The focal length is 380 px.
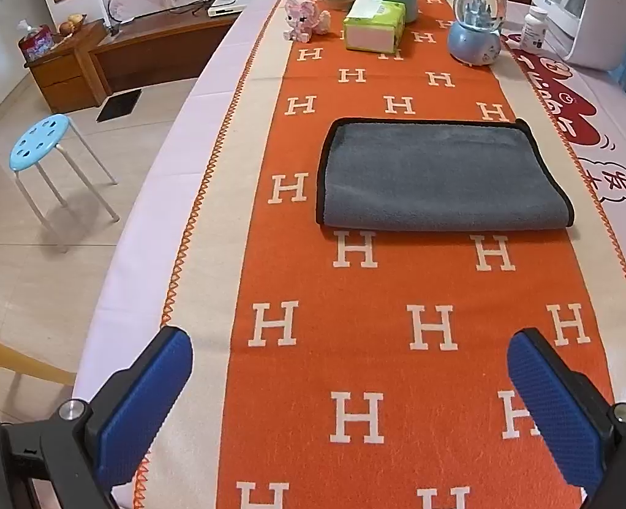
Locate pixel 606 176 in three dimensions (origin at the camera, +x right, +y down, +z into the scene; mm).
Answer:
(420, -105, 414)

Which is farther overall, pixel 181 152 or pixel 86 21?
pixel 86 21

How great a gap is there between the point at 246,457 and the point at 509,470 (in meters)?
0.224

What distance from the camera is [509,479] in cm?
24.7

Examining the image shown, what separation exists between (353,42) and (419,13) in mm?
266

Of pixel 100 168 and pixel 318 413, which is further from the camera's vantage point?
pixel 100 168

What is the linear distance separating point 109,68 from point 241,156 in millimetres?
2164

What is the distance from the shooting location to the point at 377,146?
18.13 inches

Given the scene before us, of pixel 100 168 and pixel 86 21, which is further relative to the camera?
pixel 86 21

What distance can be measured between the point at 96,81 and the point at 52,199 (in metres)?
0.893

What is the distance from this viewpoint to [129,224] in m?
0.447

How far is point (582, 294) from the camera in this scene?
32.8cm

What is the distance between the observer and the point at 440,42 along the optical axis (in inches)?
25.03

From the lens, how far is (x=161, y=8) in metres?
1.953

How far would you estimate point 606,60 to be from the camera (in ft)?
1.760

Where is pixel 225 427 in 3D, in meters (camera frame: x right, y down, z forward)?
(-0.079, 0.153, 0.304)

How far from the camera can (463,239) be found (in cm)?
38.5

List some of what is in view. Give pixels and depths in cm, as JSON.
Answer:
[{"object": "pink toy", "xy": [304, 20], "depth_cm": 63.7}, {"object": "orange H-pattern runner", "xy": [397, 360], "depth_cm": 32.3}, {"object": "tissue box", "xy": [374, 23], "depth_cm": 57.5}, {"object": "grey towel", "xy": [440, 176], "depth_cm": 42.1}, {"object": "blue stool", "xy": [41, 139], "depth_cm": 111.2}, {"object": "snow globe", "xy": [477, 23], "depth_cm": 52.3}]
